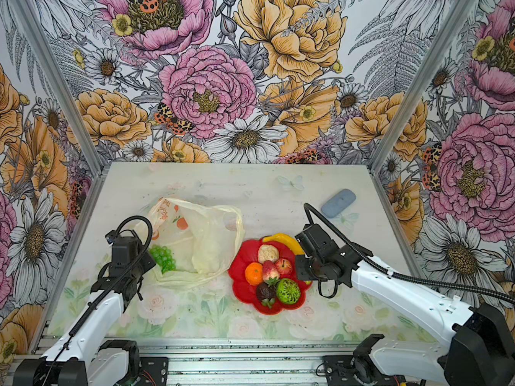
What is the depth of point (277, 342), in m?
0.821
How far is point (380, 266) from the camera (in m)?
0.538
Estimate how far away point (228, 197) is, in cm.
114.6
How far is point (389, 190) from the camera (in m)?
1.186
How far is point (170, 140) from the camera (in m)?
1.180
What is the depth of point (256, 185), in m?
1.190
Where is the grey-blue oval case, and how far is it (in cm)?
(340, 201), 108.8 cm
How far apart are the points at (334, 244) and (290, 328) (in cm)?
32.6
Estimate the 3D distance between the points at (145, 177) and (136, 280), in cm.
62.2
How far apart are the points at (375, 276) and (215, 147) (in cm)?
81.1
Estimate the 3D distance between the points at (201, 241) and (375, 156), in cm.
84.7
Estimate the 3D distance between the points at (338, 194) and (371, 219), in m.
0.146
